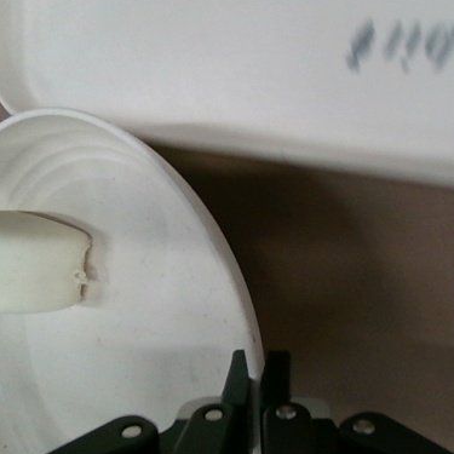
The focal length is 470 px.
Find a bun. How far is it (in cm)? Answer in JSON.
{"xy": [18, 262], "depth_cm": 17.9}
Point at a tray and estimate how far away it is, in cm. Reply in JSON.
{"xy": [264, 47], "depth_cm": 19.0}
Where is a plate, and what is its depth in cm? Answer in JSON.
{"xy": [131, 338], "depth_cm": 19.6}
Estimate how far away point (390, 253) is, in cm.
18.2
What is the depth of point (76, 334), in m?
0.21
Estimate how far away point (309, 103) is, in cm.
18.4
